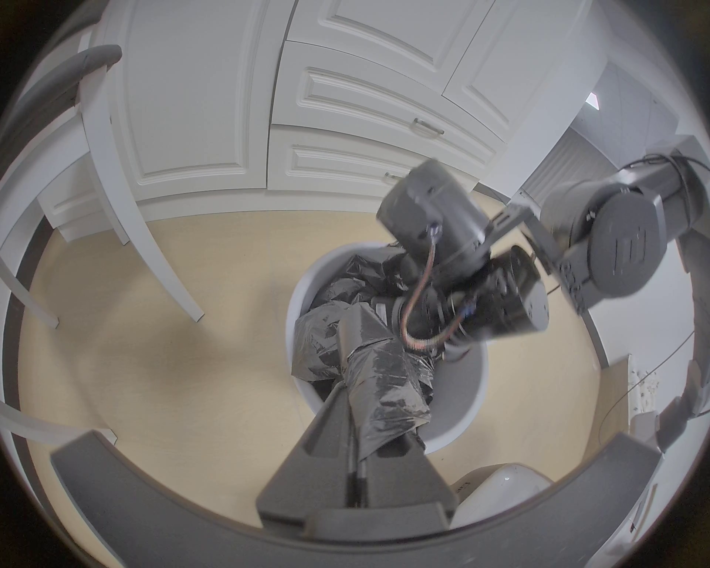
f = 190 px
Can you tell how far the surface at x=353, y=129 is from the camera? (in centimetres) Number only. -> 39
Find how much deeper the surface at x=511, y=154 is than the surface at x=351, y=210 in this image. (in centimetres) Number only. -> 50
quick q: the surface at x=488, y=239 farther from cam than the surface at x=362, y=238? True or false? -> false
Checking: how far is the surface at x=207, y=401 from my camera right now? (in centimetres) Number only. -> 26
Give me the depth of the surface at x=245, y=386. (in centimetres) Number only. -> 29
